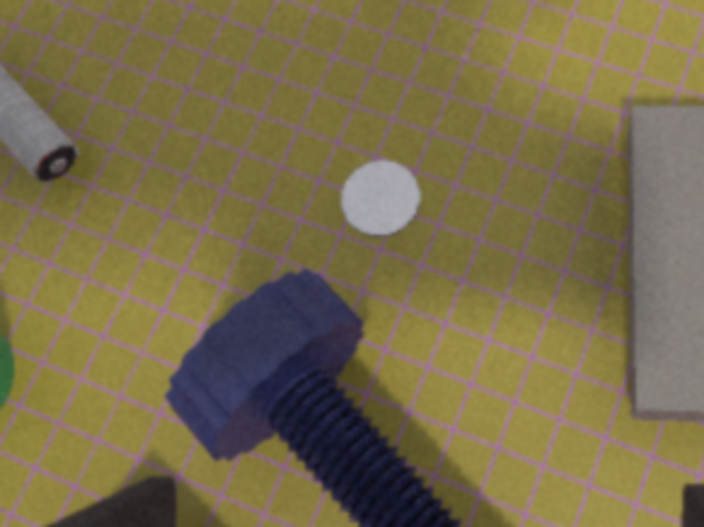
The battery seen at [8, 109] lies at roughly 324 millimetres from the camera.
The bolt seen at [366, 477] lies at roughly 260 millimetres from the camera.
The coin seen at [381, 199] lies at roughly 309 millimetres from the camera.
